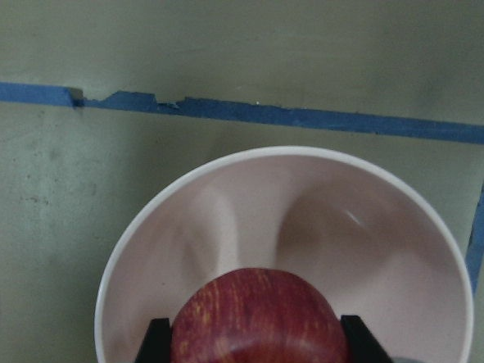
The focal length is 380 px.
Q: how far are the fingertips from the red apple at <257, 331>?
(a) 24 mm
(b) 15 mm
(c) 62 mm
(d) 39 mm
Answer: (d)
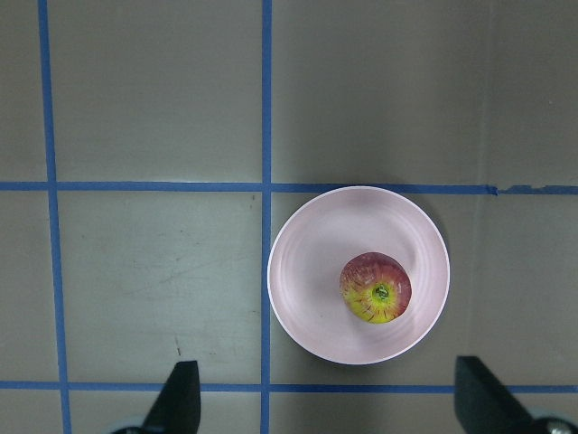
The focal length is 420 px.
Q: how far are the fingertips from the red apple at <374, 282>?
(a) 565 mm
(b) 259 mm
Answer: (b)
